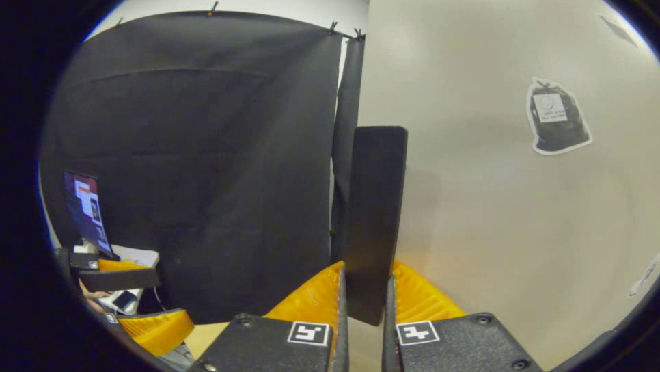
(1) Tell me the distance from the viewpoint to the black door handle located at 374,215. (Unit: millimetres) Number only.
Solution: 109
(2) how far the black door handle located at 374,215 from the surface at 356,197
(Unit: millimetres) Number only.
Solution: 14
(3) Quick one: depth of the surface at 363,188? (Unit: millimetres) Number only.
Solution: 112
